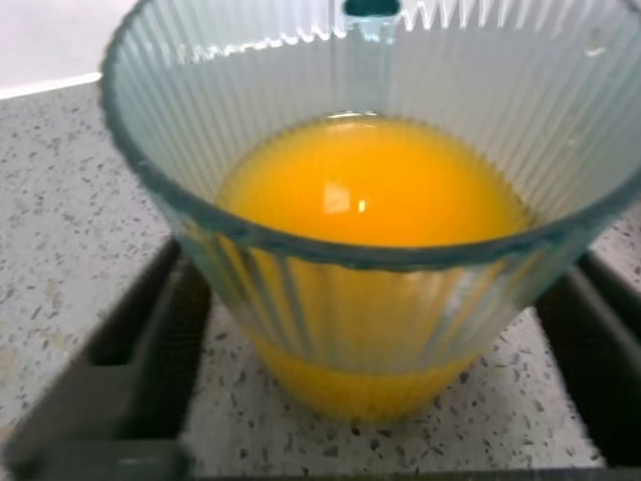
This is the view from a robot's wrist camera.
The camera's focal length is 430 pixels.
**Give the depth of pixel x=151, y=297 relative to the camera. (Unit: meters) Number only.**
0.087

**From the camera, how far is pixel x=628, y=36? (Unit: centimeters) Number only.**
7.2

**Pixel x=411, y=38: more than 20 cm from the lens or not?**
no

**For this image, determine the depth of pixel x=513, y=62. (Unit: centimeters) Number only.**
9.4

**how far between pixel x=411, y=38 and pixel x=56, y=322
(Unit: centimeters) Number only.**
15.3

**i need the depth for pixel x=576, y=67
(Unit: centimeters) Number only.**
8.2

